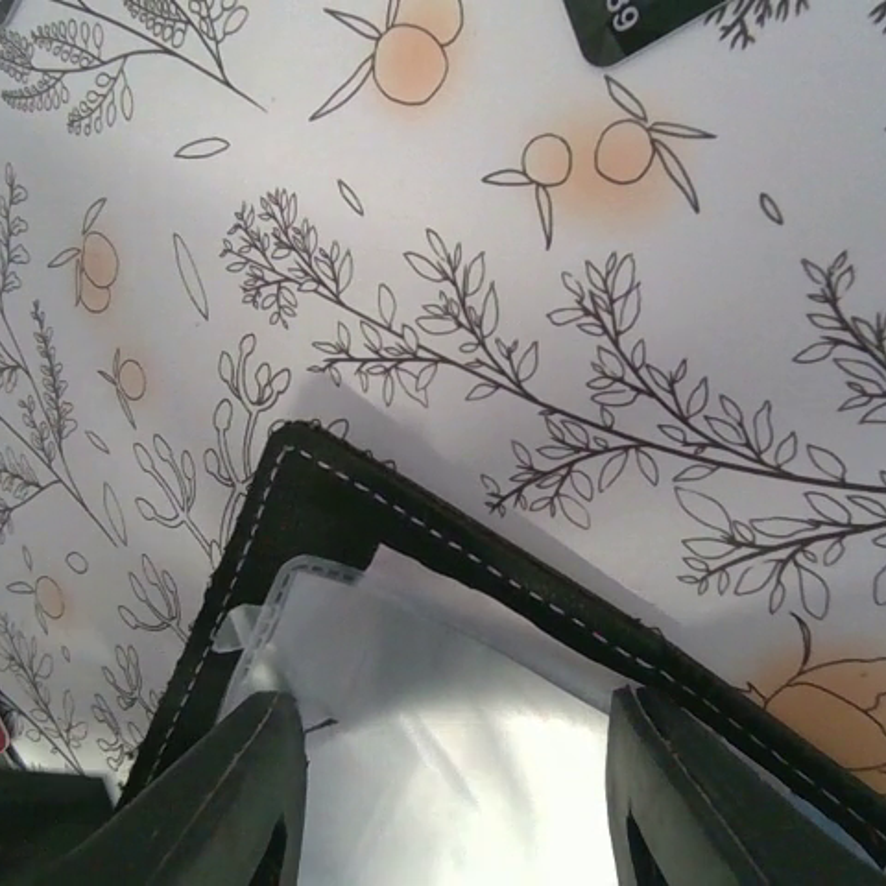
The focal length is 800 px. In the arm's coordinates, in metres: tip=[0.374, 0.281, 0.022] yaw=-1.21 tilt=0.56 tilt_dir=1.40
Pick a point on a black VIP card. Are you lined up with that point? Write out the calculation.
Black VIP card: pixel (606, 41)
Where the gripper would land: (502, 697)
Gap right in the picture ≈ 0.013 m
Gap up in the picture ≈ 0.079 m
Picture right, in the arm's axes = (cos(yaw), sin(yaw)) = (cos(-1.21), sin(-1.21)) = (0.353, -0.936)
Picture up, in the arm's axes = (-sin(yaw), cos(yaw)) = (0.936, 0.353)
Move = gap right * picture right + gap up * picture up = 0.013 * (0.353, -0.936) + 0.079 * (0.936, 0.353) = (0.079, 0.016) m
Target = tip + move = (0.374, 0.281) + (0.079, 0.016) = (0.453, 0.297) m
Length of the move = sqrt(0.079^2 + 0.016^2) = 0.081 m
Lined up (within 0.02 m)? 0.081 >= 0.02, so no
